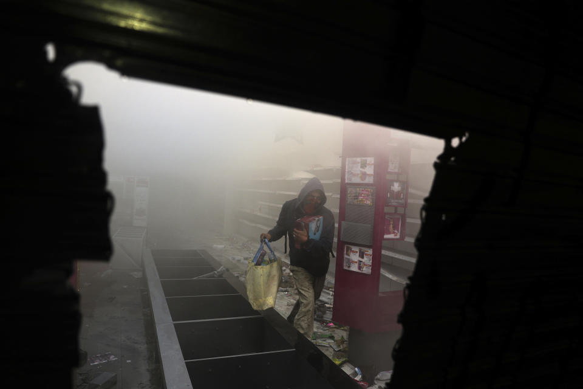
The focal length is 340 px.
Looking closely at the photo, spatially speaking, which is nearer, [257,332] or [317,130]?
[257,332]

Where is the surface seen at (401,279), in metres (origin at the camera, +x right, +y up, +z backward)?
(1.63, -1.27, -5.08)

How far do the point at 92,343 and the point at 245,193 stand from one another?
9300mm

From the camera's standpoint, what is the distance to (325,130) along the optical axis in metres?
9.88

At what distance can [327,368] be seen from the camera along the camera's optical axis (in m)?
2.83

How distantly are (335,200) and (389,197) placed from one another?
161 inches

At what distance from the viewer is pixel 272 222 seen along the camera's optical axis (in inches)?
426

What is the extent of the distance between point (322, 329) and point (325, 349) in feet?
2.07

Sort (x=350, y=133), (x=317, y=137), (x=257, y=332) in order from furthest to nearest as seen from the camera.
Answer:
1. (x=317, y=137)
2. (x=350, y=133)
3. (x=257, y=332)

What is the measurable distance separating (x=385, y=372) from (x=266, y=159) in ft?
32.8

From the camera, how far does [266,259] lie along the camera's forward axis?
4.14 metres

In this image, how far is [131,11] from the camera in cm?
72

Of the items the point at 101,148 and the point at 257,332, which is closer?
the point at 101,148

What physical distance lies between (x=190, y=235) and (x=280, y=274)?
34.2 feet

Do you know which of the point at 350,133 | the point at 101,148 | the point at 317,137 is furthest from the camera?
the point at 317,137

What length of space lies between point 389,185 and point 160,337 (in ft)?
10.1

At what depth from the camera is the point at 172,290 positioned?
16.2 feet

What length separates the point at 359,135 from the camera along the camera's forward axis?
427 centimetres

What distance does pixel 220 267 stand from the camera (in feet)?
20.4

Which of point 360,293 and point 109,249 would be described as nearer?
point 109,249

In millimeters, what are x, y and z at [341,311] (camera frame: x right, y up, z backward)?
(657, -1532, -4477)

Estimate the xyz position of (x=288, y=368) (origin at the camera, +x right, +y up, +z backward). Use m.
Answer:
(-0.02, -1.50, -2.96)

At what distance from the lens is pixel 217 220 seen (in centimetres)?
1755
